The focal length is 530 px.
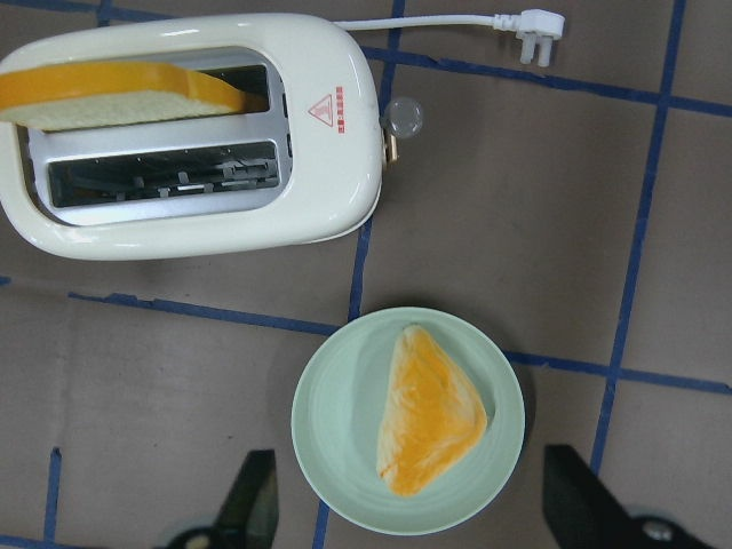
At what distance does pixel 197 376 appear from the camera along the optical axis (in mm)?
469

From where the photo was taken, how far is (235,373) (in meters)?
0.470

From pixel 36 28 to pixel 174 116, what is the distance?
260 mm

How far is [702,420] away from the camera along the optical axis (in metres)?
0.479

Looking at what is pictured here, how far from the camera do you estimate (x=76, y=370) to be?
467 mm

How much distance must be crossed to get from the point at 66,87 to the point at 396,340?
1.026 ft

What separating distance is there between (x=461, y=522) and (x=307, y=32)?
0.427m

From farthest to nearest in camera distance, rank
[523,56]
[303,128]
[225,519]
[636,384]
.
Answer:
[636,384]
[523,56]
[303,128]
[225,519]

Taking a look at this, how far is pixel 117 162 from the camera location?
31.4 centimetres

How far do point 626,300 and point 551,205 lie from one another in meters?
0.108

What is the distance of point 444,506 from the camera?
47.2 cm

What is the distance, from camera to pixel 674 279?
467 mm

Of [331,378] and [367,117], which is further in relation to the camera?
[331,378]

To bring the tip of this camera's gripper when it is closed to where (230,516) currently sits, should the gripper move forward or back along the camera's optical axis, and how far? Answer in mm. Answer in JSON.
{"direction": "back", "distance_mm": 46}

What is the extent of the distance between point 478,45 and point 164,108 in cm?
28.6

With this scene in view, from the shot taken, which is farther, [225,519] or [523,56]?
[523,56]

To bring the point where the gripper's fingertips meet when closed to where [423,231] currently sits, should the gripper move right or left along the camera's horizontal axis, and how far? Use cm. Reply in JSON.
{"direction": "right", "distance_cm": 3.4}

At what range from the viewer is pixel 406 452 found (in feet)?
1.427

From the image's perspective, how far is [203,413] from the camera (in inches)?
18.59

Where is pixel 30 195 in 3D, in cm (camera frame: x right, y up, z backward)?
(-19.2, 4.3, -29.5)

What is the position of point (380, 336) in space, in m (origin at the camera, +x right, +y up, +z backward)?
(0.006, -0.058, -0.462)

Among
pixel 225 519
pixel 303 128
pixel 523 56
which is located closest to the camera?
pixel 225 519

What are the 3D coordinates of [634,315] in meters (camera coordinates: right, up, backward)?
(0.232, -0.039, -0.469)

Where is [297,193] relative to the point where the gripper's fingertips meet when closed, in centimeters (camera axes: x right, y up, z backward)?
(-5.3, 10.4, -13.8)

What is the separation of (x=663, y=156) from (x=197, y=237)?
39.4 cm

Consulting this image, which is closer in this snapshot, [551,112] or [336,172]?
[336,172]

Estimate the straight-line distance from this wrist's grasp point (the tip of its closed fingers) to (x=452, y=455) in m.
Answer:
0.304
